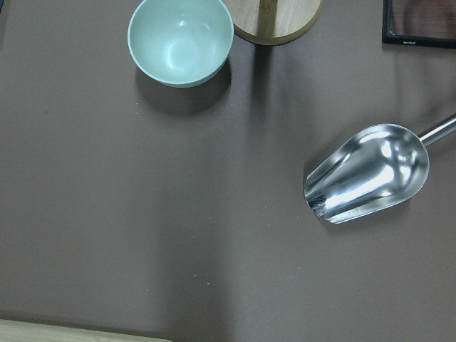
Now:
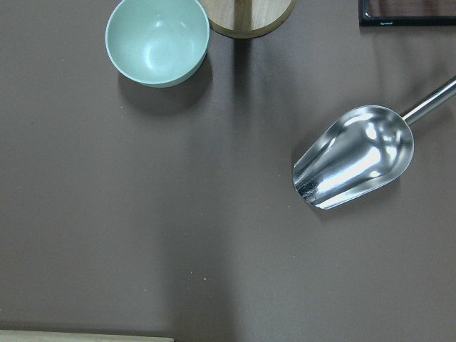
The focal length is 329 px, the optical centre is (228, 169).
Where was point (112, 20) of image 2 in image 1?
[136, 15]
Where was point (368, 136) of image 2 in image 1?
[383, 154]
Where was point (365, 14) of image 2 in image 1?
[389, 32]
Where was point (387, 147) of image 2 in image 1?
[401, 167]
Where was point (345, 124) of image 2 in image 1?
[361, 140]
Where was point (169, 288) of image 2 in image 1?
[171, 290]
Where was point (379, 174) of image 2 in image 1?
[391, 193]
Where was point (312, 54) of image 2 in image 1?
[332, 67]
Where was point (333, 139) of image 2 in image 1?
[348, 154]
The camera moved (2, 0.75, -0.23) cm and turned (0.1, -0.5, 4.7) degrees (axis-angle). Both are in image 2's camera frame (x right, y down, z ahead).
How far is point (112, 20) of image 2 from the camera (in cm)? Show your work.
In image 1: (136, 15)
Lens distortion: small
Without the rotation = (136, 15) rotated by (-0.1, 0.5, -4.7) degrees = (127, 24)
Parallax in x = 127 − 112 = 15 px
Pixels from centre = 127 − 228 = -101 px
Depth = (focal length × move right − pixels from centre × move ahead) ÷ parallax = (329 × 2 − (-101) × (-0.23)) ÷ 15 = (658 − 23.23) ÷ 15 = 634.77 ÷ 15 = 42.3 cm
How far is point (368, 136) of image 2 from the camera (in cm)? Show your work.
In image 1: (383, 154)
Lens distortion: small
Without the rotation = (383, 154) rotated by (-0.1, 0.5, -4.7) degrees = (385, 142)
Parallax in x = 385 − 368 = 17 px
Pixels from centre = 385 − 228 = 157 px
Depth = (focal length × move right − pixels from centre × move ahead) ÷ parallax = (329 × 2 − 157 × (-0.23)) ÷ 17 = (658 − (-36.11)) ÷ 17 = 694.11 ÷ 17 = 40.8 cm
